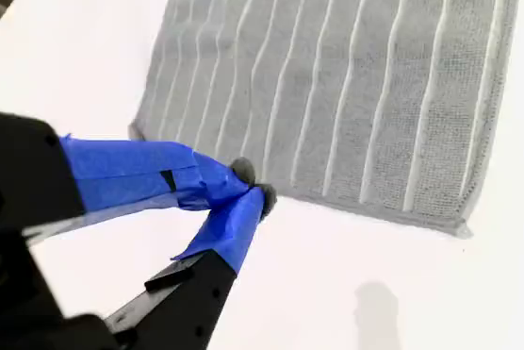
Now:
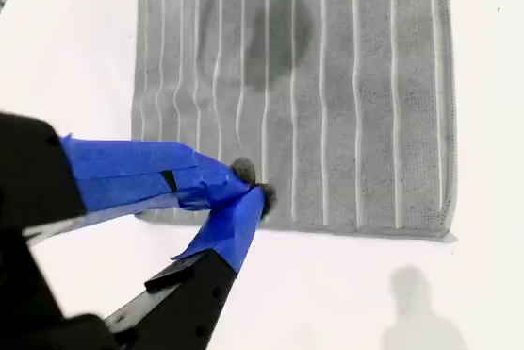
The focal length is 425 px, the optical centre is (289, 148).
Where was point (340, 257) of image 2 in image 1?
[333, 232]
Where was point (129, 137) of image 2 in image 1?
[148, 73]
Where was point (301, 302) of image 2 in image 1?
[279, 274]
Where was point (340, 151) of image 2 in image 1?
[358, 114]
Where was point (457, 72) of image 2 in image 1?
[516, 38]
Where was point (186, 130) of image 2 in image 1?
[202, 71]
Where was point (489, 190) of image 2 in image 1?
out of view
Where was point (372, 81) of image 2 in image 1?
[412, 38]
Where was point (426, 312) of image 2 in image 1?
[417, 314]
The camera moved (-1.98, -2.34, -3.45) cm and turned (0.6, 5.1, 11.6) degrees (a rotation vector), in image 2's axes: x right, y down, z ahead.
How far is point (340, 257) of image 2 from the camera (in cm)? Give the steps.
Match in image 1: (333, 232)
Lens distortion: small
With the camera's turn undone = (333, 232) rotated by (-0.6, -5.1, -11.6) degrees = (312, 229)
Parallax in x = 312 − 340 = -28 px
Pixels from centre = 312 − 289 = 23 px
Depth = (focal length × move right − pixels from centre × move ahead) / parallax = (425 × (-1.98) − 23 × (-3.45)) / (-28) = (-841.5 − (-79.35)) / (-28) = -762.15 / (-28) = 27.2 cm
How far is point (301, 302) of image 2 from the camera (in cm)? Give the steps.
Match in image 1: (279, 274)
Lens distortion: small
With the camera's turn undone = (279, 274) rotated by (-0.6, -5.1, -11.6) degrees = (267, 283)
Parallax in x = 267 − 301 = -34 px
Pixels from centre = 267 − 289 = -22 px
Depth = (focal length × move right − pixels from centre × move ahead) / parallax = (425 × (-1.98) − (-22) × (-3.45)) / (-34) = (-841.5 − 75.9) / (-34) = -917.4 / (-34) = 27.0 cm
